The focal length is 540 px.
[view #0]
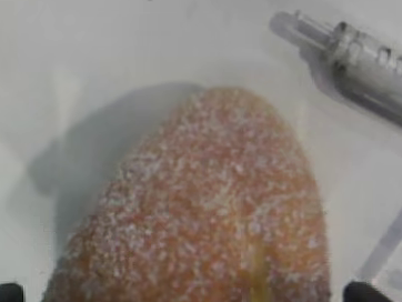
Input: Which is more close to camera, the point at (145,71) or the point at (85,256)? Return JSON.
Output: {"estimate": "point at (85,256)"}
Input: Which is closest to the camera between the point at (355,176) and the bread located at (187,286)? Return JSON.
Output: {"estimate": "bread located at (187,286)"}
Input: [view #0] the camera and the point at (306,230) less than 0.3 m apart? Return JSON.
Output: {"estimate": true}
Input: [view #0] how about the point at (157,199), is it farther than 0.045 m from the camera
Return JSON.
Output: {"estimate": true}
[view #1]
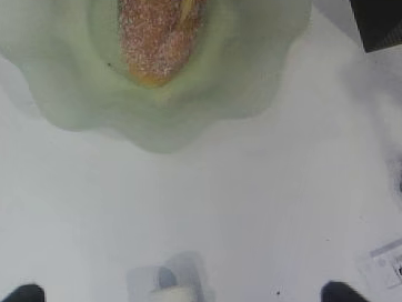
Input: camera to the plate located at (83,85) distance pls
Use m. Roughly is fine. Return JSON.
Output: {"estimate_m": 0.40}
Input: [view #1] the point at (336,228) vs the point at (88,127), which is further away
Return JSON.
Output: {"estimate": "point at (336,228)"}
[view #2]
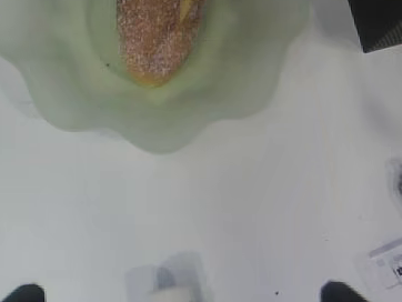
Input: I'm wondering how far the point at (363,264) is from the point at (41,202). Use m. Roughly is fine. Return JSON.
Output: {"estimate_m": 0.24}
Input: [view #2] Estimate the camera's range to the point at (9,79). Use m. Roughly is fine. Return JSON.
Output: {"estimate_m": 0.41}
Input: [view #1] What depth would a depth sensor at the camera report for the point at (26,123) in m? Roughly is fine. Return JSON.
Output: {"estimate_m": 0.41}
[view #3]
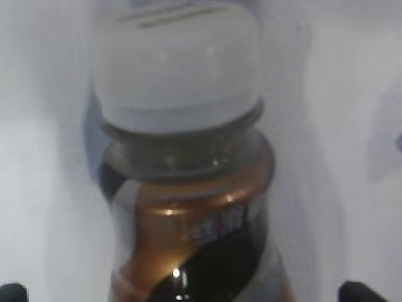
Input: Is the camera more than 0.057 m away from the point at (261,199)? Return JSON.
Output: {"estimate": true}
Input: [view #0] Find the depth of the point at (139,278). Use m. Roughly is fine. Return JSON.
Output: {"estimate_m": 0.10}
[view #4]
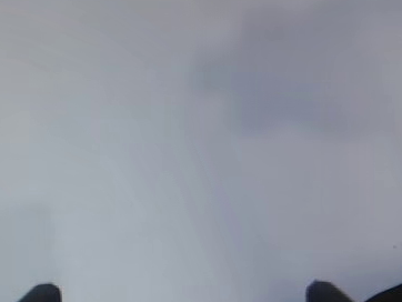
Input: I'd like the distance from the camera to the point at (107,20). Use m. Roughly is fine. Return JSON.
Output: {"estimate_m": 0.33}
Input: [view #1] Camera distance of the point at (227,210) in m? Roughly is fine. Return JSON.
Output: {"estimate_m": 0.41}
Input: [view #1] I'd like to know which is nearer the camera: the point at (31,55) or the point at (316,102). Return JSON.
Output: {"estimate": "point at (31,55)"}
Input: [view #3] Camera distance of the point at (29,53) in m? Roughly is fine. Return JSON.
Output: {"estimate_m": 0.13}
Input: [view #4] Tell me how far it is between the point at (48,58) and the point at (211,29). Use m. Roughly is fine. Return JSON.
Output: {"estimate_m": 0.10}
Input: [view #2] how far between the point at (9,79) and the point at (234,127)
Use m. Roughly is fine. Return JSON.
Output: {"estimate_m": 0.17}
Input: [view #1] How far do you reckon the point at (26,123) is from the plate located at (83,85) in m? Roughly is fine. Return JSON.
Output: {"estimate_m": 0.05}
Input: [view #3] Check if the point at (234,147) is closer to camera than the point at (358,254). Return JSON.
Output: {"estimate": true}
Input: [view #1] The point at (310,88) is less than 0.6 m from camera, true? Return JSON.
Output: {"estimate": true}
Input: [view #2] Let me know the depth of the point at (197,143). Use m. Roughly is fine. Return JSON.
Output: {"estimate_m": 0.42}
